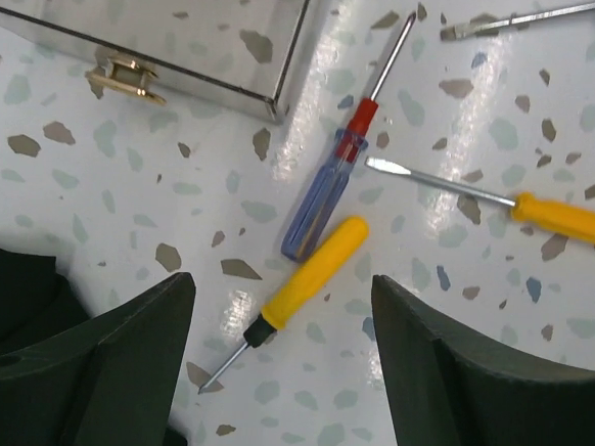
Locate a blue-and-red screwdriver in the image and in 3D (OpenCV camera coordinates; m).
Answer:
[323, 199], at (0.015, -0.014, 0.235)

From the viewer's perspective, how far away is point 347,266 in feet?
0.811

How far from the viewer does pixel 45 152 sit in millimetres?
246

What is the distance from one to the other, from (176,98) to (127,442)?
0.652ft

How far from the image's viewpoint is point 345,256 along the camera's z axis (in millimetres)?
233

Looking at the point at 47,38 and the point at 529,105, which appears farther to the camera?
the point at 529,105

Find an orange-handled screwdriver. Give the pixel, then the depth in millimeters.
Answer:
(568, 220), 229 millimeters

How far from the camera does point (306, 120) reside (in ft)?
0.793

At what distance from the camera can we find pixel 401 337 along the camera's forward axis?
0.109 meters

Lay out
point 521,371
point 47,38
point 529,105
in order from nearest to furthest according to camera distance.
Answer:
point 521,371, point 47,38, point 529,105

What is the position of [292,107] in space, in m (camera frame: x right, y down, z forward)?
(-0.003, -0.070, 0.241)

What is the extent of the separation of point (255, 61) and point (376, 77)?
7.4cm

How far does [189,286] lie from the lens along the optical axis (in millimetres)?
146

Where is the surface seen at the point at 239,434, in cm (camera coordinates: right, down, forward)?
(-3.7, 13.5, 25.5)

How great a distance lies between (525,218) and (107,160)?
25.5 cm

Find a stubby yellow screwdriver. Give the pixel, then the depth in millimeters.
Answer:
(313,271), 232 millimeters

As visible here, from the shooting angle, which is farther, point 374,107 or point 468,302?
point 468,302

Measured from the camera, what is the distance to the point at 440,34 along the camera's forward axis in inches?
9.33

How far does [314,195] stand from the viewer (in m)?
0.236

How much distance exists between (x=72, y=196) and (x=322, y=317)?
0.173 metres
